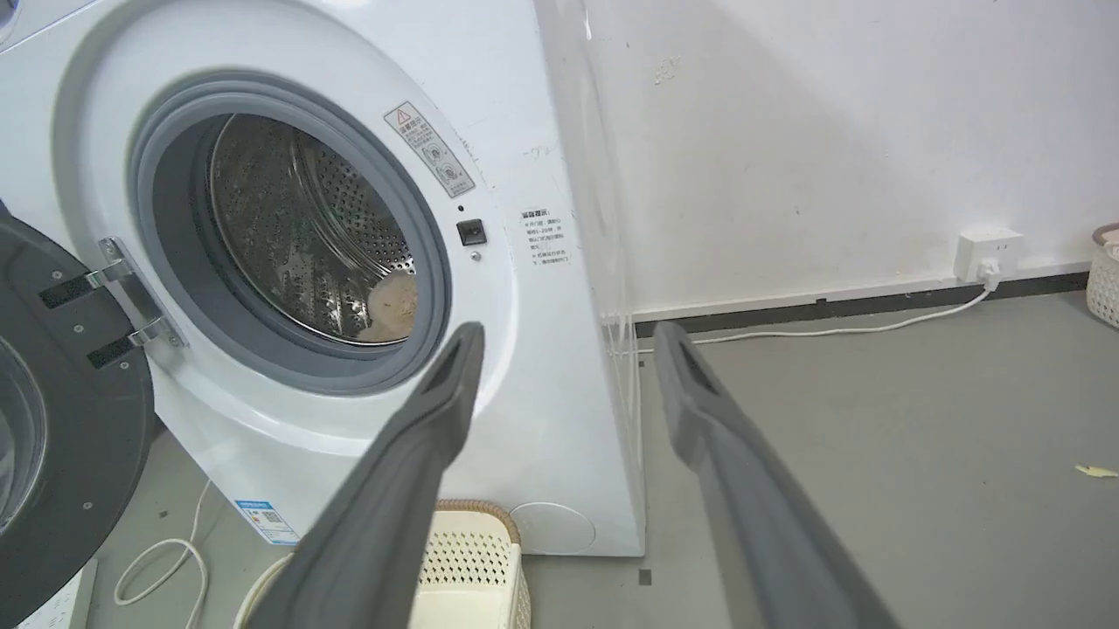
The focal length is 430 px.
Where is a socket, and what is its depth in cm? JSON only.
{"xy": [997, 243], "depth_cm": 77.1}
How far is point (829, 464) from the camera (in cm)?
63.4
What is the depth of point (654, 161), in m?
0.830
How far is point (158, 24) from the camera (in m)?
0.326
